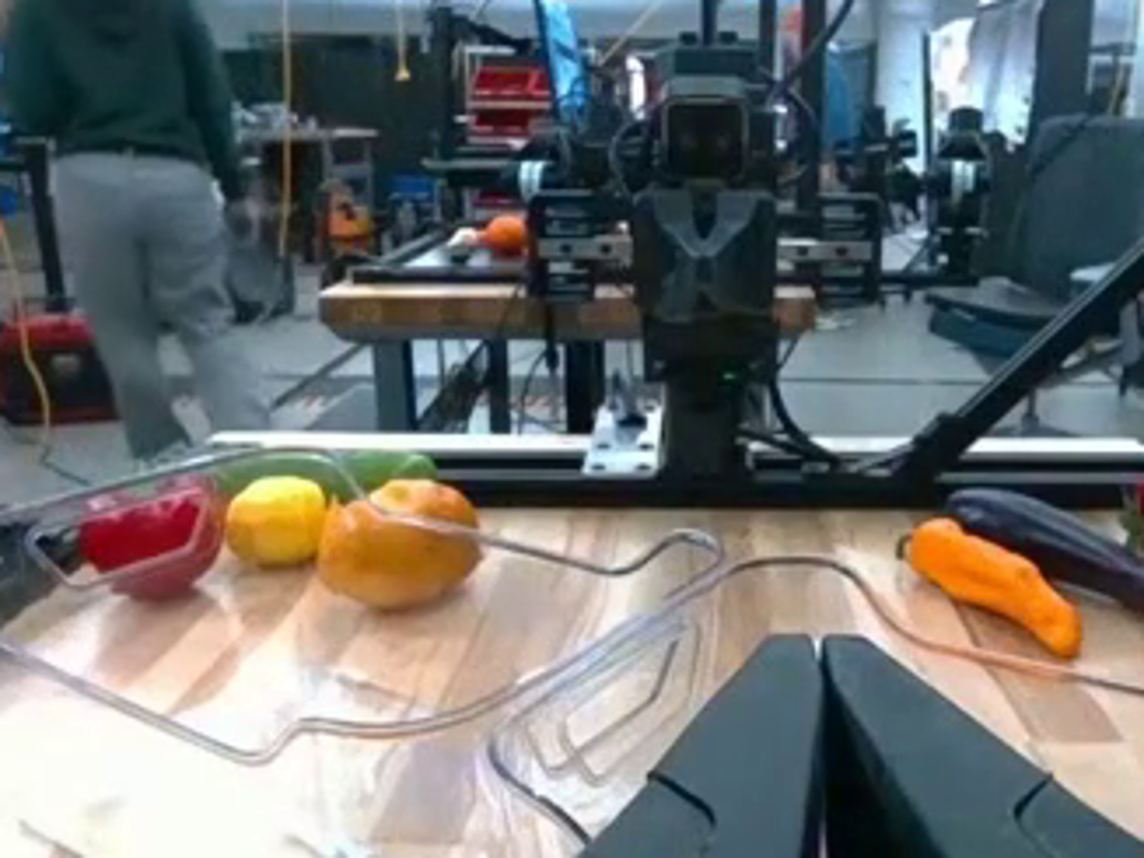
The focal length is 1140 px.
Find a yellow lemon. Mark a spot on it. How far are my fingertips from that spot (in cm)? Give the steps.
Where the fingertips would meet: at (829, 695), depth ~ 11.0 cm
Yellow lemon: at (278, 509), depth ~ 63.2 cm
Ahead = object depth - fingertip depth = 63.2 - 11.0 = 52.2 cm
Right of the fingertips ~ -25.9 cm
Down from the fingertips ~ -1.2 cm
Distance = sqrt(ahead**2 + right**2 + down**2) = sqrt(52.2**2 + (-25.9)**2 + (-1.2)**2) = 58.3 cm
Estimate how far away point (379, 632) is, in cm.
57.7
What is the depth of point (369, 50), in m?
4.58
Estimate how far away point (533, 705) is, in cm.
50.8
